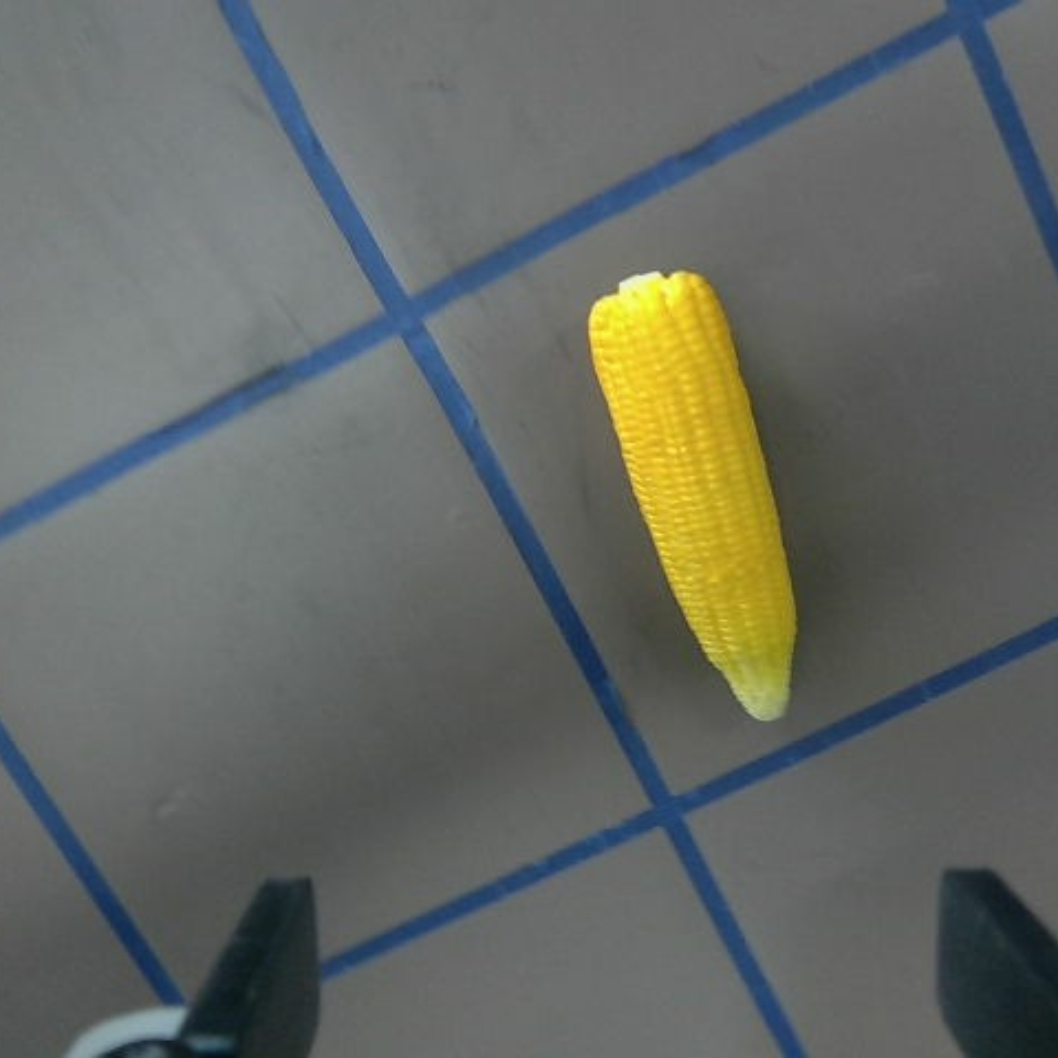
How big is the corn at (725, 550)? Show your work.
True size ≈ 18.0 cm
Endpoints: (639, 275), (777, 715)
Size in pixels = sqrt((777 - 639)^2 + (715 - 275)^2) = 461 px
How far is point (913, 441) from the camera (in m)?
0.412
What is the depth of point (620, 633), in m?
0.428
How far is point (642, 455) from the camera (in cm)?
37.5
